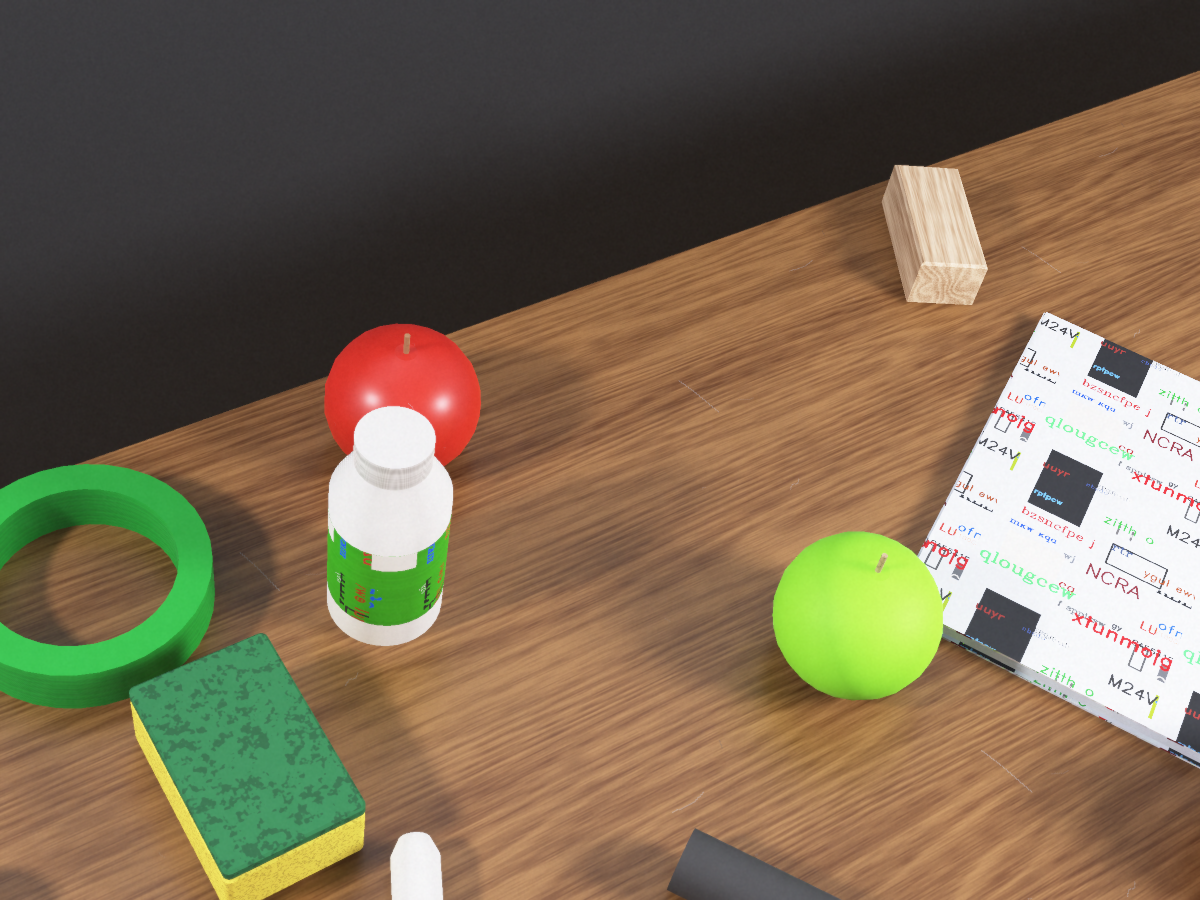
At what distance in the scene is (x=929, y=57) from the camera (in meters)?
1.349

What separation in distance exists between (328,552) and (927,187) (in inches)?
15.47

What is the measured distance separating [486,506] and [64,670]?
195 mm

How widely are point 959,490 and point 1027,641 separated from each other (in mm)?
83

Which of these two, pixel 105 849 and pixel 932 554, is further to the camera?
pixel 932 554

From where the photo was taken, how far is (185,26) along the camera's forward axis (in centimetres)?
92.2

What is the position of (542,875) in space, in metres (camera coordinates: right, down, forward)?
(-0.022, 0.160, 0.622)

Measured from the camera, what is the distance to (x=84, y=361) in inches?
42.06

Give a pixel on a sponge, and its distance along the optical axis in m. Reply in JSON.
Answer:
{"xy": [248, 770], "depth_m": 0.595}

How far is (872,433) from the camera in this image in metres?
0.789

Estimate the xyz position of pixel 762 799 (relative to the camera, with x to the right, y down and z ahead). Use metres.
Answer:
(0.065, 0.139, 0.656)

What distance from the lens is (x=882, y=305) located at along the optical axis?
84.7 cm

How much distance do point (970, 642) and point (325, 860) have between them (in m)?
0.290

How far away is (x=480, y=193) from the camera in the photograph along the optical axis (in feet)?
3.818

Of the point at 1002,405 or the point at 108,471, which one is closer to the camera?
the point at 108,471

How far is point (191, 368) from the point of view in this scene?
1.130m

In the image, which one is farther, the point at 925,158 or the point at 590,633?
the point at 925,158

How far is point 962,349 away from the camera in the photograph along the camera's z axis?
2.738ft
